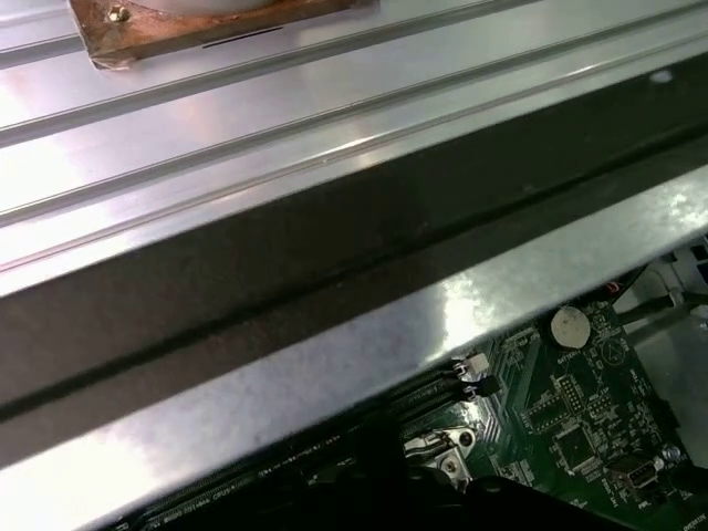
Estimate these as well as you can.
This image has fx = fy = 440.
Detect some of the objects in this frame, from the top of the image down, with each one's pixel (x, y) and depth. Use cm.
1. copper plate: [115, 34], 21.2 cm
2. silver metal bar: [102, 166], 20.5 cm
3. green circuit board: [555, 425], 19.5 cm
4. silver metal bar: [86, 481], 3.2 cm

